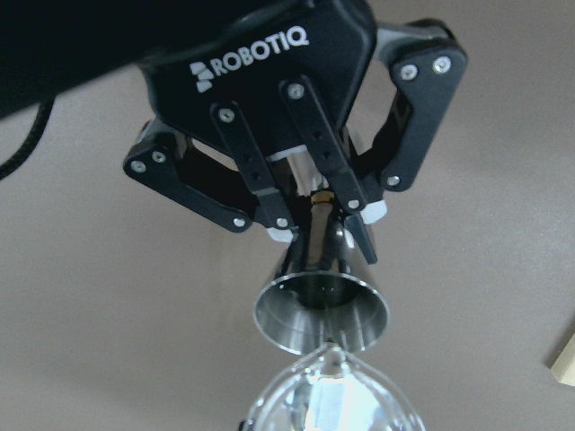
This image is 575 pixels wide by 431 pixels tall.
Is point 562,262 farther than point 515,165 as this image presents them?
Yes

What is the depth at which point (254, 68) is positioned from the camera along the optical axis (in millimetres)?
132

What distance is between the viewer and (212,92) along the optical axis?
0.138 meters

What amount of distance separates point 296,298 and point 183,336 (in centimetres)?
29.1

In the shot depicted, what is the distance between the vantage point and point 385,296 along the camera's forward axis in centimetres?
38.2

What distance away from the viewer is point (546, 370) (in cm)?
40.3

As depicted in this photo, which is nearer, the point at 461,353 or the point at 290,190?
the point at 290,190

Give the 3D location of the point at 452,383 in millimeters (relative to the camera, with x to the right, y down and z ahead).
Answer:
(165, 171, 418)

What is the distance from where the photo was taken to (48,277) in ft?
1.312

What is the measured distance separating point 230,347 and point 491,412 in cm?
28.0

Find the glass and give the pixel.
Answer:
[332,400]

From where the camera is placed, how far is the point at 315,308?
0.165 m

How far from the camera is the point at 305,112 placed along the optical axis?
13.6cm

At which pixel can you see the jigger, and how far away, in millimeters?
(322, 311), 164 millimeters

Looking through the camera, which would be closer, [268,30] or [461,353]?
[268,30]

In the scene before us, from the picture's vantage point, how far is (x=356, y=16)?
122 millimetres

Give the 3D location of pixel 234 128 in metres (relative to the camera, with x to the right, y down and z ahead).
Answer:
(-0.019, -0.029, 0.142)

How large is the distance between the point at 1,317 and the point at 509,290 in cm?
49.7

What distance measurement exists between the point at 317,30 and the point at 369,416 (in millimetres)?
114
